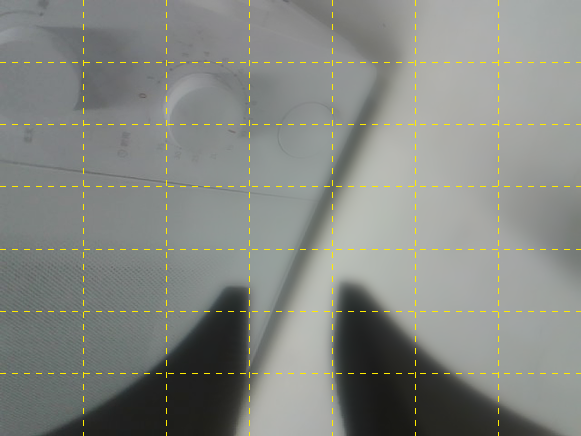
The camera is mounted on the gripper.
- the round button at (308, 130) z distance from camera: 0.260 m.
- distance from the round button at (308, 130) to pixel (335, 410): 0.172 m.
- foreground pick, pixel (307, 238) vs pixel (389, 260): Pixel (389, 260).
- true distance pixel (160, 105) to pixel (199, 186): 0.054 m.
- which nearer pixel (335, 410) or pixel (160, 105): Pixel (160, 105).
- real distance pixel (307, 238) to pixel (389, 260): 0.096 m.
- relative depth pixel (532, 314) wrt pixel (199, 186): -0.086 m.
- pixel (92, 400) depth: 0.330 m.
